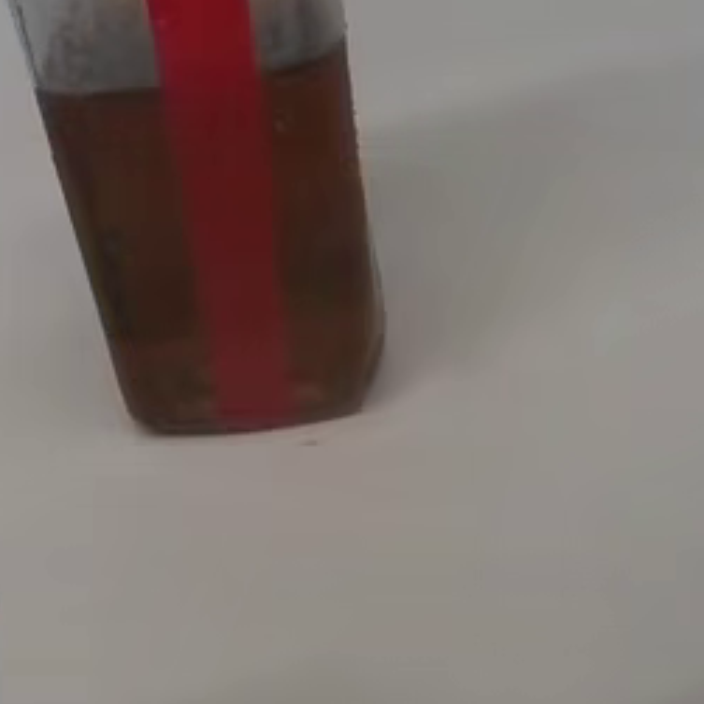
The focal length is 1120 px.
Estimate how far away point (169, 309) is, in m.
0.17
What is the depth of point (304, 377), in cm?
17.6
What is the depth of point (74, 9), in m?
0.14
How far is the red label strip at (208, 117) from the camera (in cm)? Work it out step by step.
Real size ≈ 1.3 cm
Edges: (168, 125), (265, 108)
Size in the image = √((265 - 168)² + (125 - 108)²) = 98 px
Distance from the camera = focal length · real size / size in the image = 1120 · 1.3 / 98 = 14.9 cm
